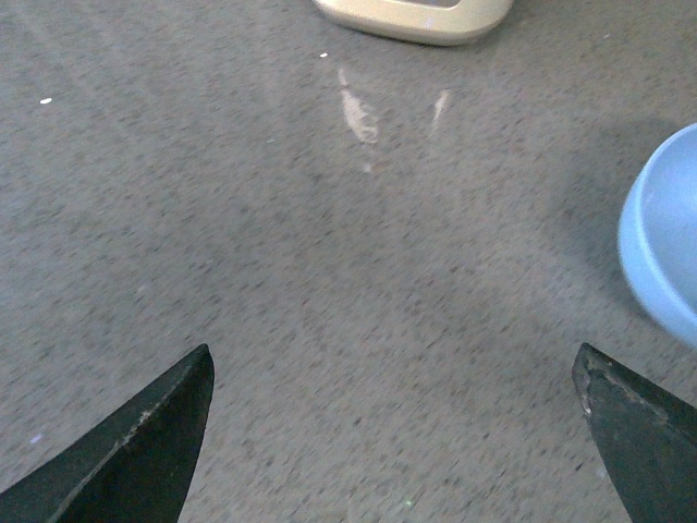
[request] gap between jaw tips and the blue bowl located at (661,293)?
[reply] 0.166 meters.
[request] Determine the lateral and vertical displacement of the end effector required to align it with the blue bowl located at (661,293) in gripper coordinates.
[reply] Right 0.135 meters, down 0.040 meters.
